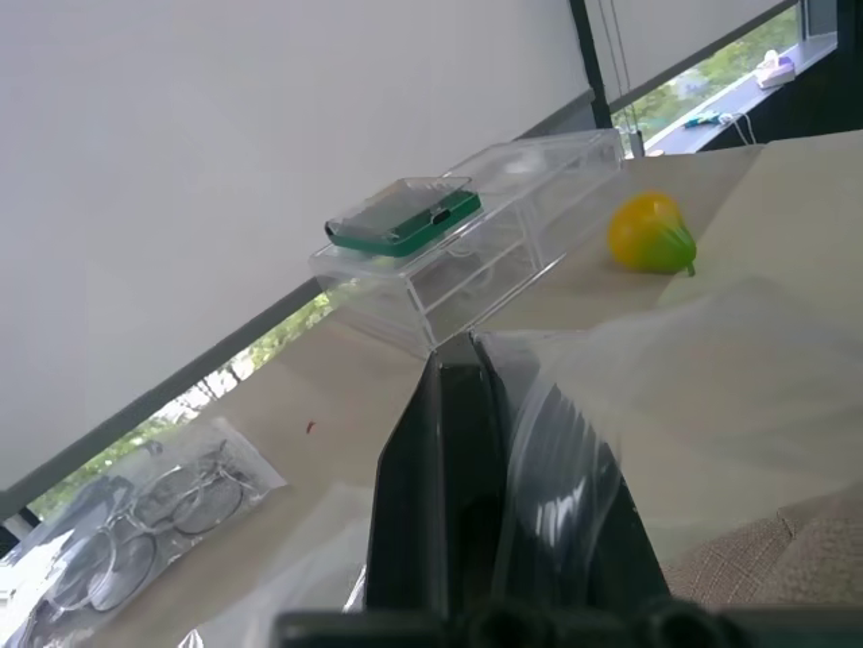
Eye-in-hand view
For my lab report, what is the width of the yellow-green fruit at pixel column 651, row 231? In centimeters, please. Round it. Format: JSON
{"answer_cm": 7}
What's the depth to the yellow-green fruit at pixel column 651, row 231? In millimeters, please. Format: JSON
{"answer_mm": 433}
